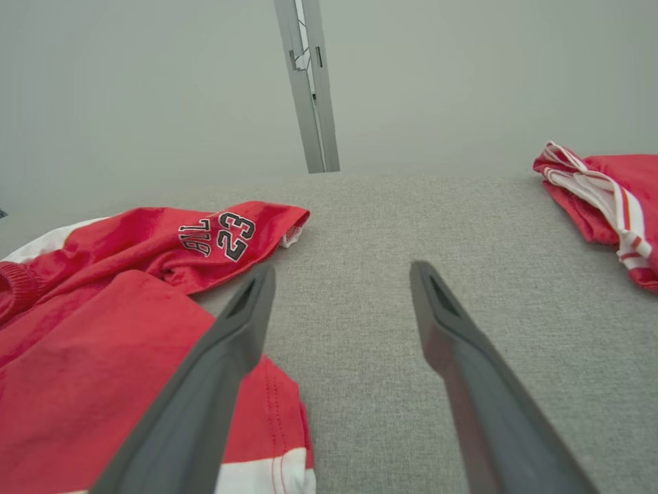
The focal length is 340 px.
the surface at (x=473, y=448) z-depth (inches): 2.5
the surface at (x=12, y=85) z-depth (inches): 30.3
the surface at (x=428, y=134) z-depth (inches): 27.9
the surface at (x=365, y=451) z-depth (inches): 6.7
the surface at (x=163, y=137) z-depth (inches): 31.4
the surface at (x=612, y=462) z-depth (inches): 5.9
